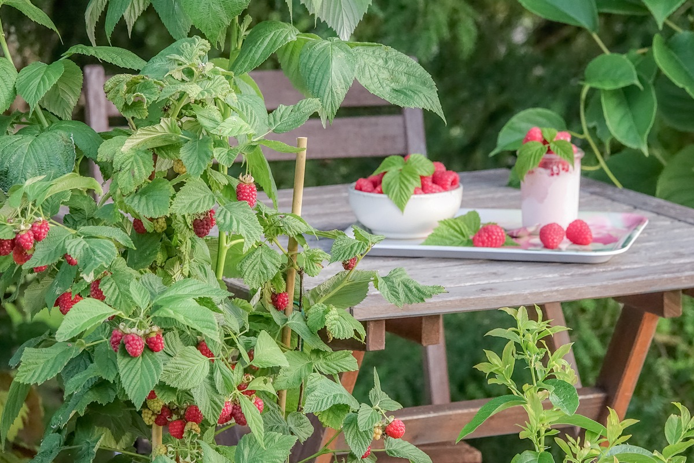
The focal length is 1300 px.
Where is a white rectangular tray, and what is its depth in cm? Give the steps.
Position in the image: (531, 246)
Edge pixels: (369, 253), (639, 232)
Size in pixels = sqrt((639 - 369)^2 + (253 - 232)^2) = 271 px
True size ≈ 27.9 cm
Distance from the camera = focal length * true size / size in pixels = 1300 * 27.9 / 271 = 133.8 cm
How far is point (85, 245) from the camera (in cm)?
96.7
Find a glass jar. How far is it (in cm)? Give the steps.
Position in the image: (551, 191)
Edge pixels: (533, 226), (576, 149)
Size in pixels = sqrt((576 - 533)^2 + (226 - 149)^2) = 88 px
True size ≈ 9.7 cm
Distance from the camera = focal length * true size / size in pixels = 1300 * 9.7 / 88 = 143.3 cm
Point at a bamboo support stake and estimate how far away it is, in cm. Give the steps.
Position in the image: (294, 247)
Edge pixels: (281, 411), (302, 136)
Size in pixels = sqrt((302 - 281)^2 + (411 - 136)^2) = 276 px
True size ≈ 24.0 cm
Distance from the camera = focal length * true size / size in pixels = 1300 * 24.0 / 276 = 113.0 cm
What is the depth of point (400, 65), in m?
1.10
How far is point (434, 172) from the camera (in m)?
1.42
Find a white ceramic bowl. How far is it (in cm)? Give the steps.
Position in the image: (406, 219)
Edge pixels: (354, 214), (457, 211)
Size in pixels = sqrt((457 - 354)^2 + (214 - 211)^2) = 103 px
True size ≈ 10.9 cm
Distance from the camera = focal length * true size / size in pixels = 1300 * 10.9 / 103 = 137.6 cm
